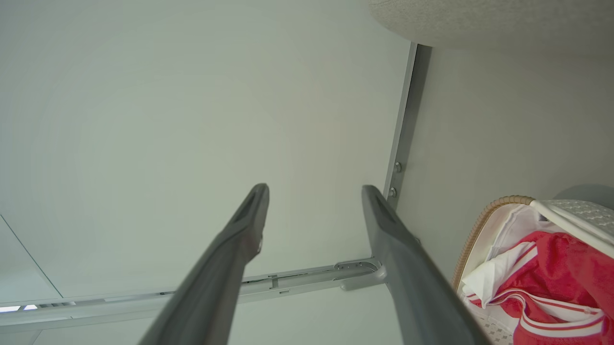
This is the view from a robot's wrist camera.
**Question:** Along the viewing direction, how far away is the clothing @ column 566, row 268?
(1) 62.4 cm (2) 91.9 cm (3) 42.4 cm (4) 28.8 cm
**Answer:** (4) 28.8 cm

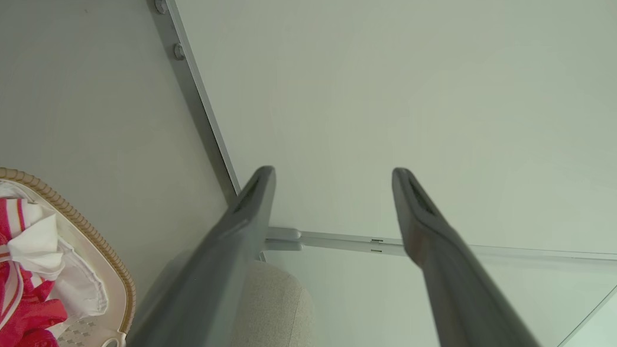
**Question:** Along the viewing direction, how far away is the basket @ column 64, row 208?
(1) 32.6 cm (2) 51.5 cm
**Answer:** (1) 32.6 cm

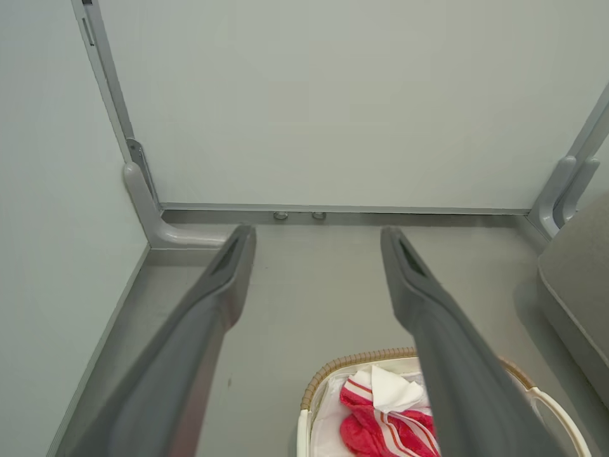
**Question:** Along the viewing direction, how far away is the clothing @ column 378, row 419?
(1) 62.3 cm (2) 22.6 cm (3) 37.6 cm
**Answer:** (3) 37.6 cm

